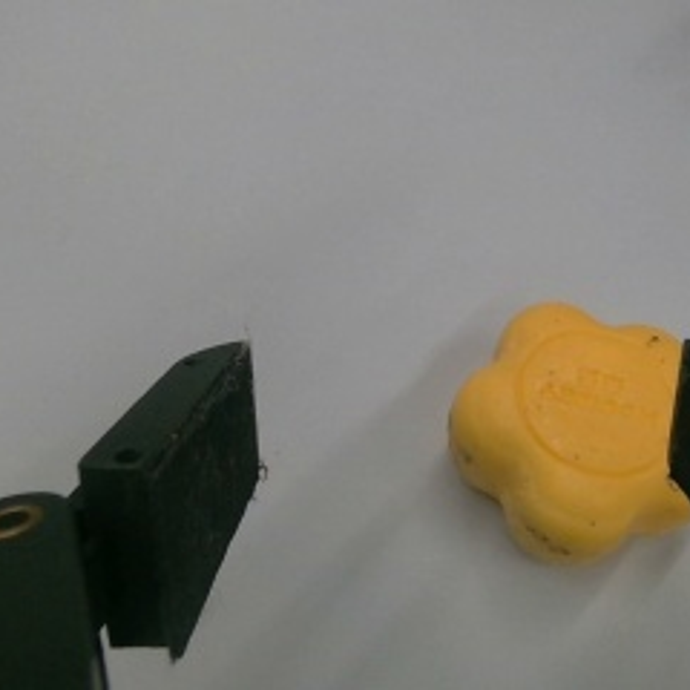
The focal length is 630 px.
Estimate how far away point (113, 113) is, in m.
0.25
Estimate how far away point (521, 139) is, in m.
0.25
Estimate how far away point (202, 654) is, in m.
0.15
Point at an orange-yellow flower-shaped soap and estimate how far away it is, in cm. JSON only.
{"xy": [579, 432], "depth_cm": 14.2}
